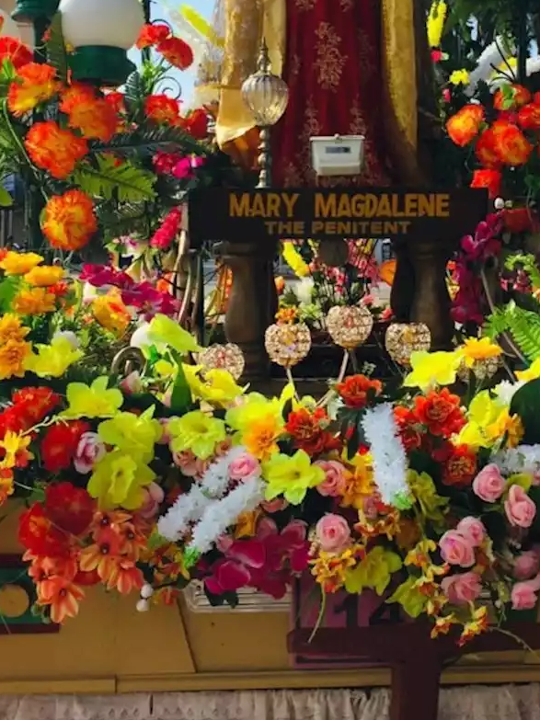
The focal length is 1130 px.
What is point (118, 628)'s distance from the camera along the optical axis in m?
2.85

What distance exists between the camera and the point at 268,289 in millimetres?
3787

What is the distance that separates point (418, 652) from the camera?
247cm

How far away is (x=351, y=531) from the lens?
2.37 m

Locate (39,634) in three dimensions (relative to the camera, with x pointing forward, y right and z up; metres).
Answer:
(2.84, -0.54, -0.64)

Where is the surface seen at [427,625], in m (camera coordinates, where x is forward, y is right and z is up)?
(2.45, 0.33, -0.55)

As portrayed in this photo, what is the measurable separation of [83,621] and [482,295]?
245 cm

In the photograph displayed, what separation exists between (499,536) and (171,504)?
716mm

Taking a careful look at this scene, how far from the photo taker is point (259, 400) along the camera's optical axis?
2515mm

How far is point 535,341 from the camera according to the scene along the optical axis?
2.87 meters

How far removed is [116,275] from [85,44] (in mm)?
1483

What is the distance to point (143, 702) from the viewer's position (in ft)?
9.56

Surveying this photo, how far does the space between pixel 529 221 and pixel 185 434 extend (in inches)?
84.6

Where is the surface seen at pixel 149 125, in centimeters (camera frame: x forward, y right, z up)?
(398, -43, 83)

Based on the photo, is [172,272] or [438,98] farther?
[172,272]

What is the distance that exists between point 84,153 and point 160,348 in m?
0.73

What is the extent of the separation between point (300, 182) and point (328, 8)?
25.0 inches

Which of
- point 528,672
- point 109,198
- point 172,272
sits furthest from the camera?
point 172,272

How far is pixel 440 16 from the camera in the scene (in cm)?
469

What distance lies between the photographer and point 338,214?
137 inches

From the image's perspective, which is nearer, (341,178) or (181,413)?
(181,413)

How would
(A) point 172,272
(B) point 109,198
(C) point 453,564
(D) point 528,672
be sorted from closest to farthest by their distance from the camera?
(C) point 453,564 < (D) point 528,672 < (B) point 109,198 < (A) point 172,272
